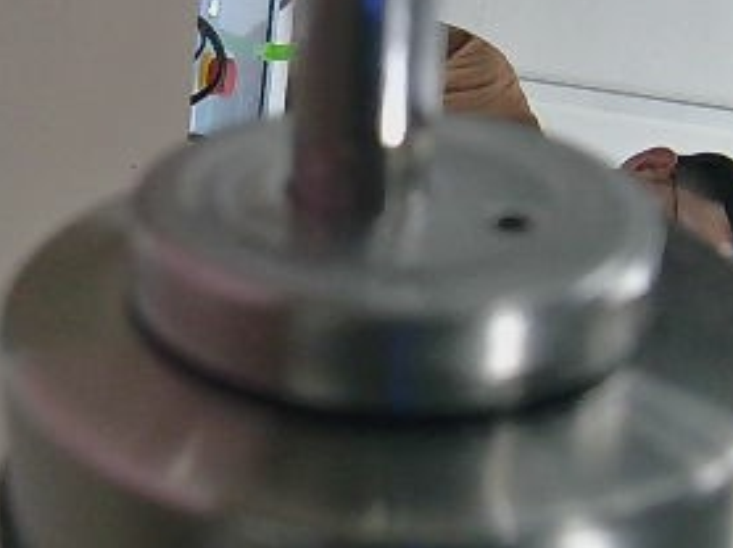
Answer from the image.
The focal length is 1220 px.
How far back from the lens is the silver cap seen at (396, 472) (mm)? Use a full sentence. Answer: The camera is separated from the silver cap seen at (396, 472) by 161 millimetres.
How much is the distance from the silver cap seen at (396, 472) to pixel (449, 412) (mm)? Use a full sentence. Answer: distance from the silver cap seen at (396, 472) to pixel (449, 412) is roughly 13 millimetres
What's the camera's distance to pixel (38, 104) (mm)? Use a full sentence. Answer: Pixel (38, 104) sits 425 millimetres from the camera.
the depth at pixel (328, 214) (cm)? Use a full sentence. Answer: The depth of pixel (328, 214) is 18.7 centimetres.
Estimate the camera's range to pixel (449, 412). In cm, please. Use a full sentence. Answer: Seen from the camera, pixel (449, 412) lies at a depth of 16.9 centimetres.
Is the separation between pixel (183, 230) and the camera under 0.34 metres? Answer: yes
